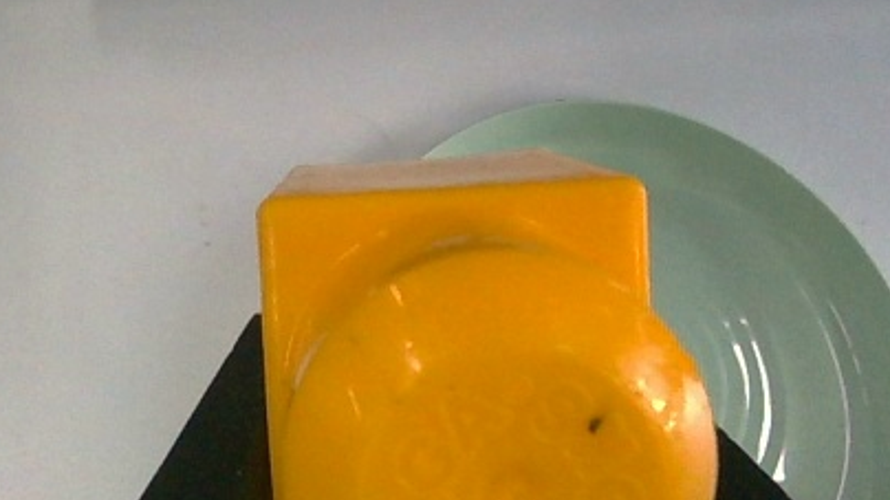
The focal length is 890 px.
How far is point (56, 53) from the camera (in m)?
0.341
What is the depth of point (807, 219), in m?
0.296
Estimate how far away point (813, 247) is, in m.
0.295
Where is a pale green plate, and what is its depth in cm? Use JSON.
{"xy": [774, 296], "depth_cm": 29.5}
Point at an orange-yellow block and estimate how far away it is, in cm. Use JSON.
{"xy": [490, 417], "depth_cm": 6.1}
